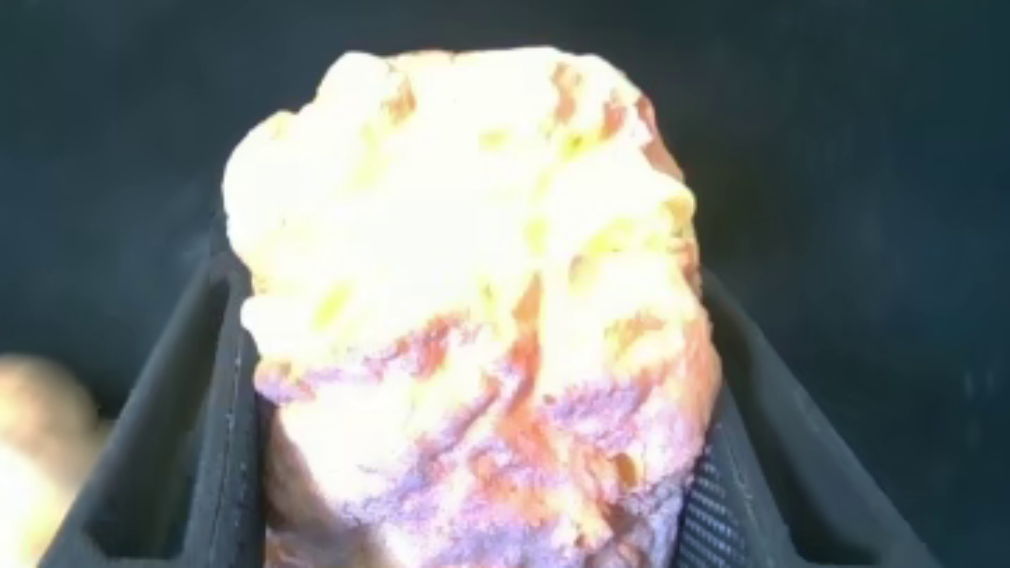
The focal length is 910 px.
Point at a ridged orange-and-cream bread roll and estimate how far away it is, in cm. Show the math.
Position in the image: (460, 205)
Endpoints: (262, 393), (707, 344)
Size in the image = sqrt((707 - 262)^2 + (393 - 344)^2) = 448 px
Actual size: about 4.5 cm
Depth = focal length * actual size / size in the image = 910 * 4.5 / 448 = 9.1 cm
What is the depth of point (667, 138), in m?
0.175
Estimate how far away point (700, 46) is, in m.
0.169
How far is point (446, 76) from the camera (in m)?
0.101
